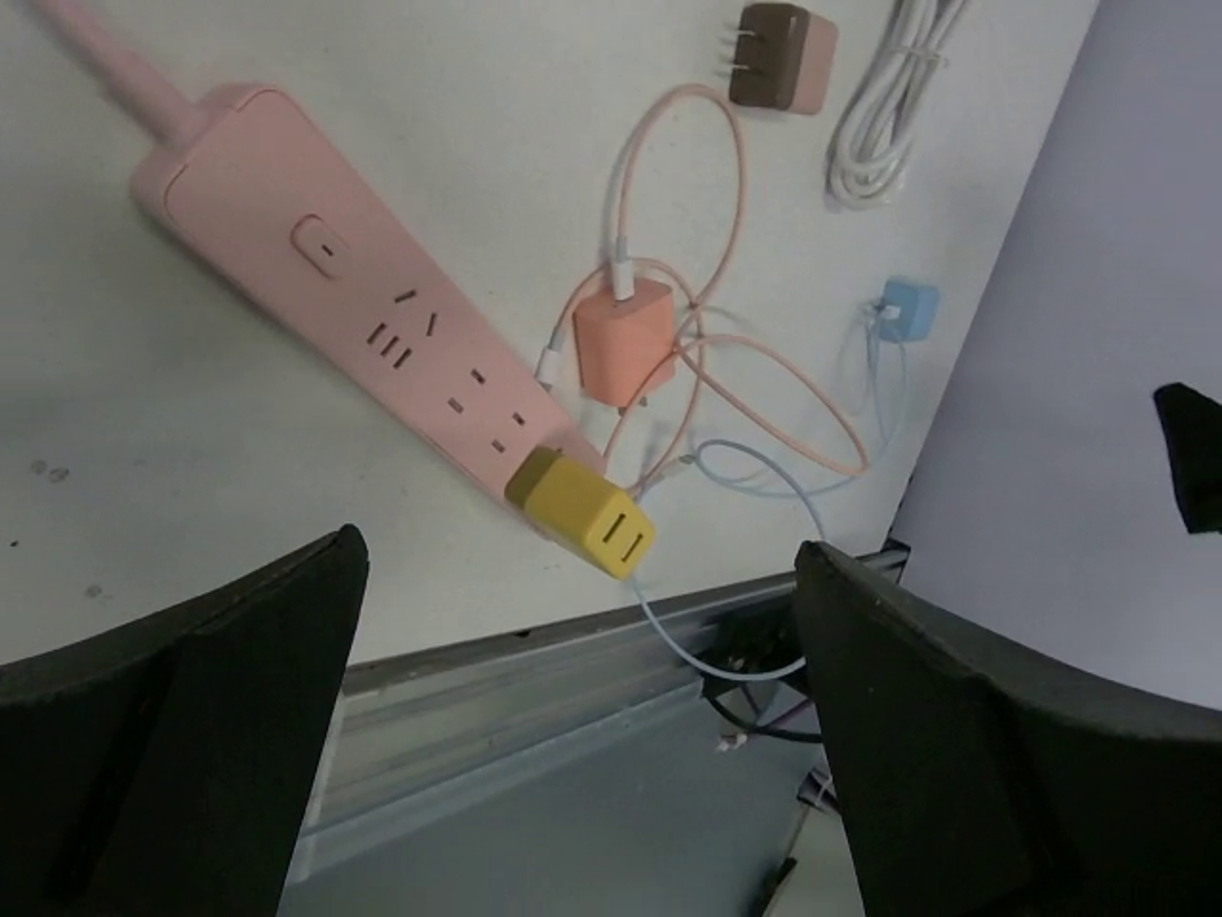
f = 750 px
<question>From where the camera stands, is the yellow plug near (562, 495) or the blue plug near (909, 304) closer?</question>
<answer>the yellow plug</answer>
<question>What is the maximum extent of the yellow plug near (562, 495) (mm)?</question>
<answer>approximately 58 millimetres</answer>
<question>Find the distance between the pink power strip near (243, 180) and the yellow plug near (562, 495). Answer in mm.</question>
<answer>approximately 143 millimetres</answer>
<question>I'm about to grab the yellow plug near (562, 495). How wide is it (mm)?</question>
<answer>approximately 28 millimetres</answer>
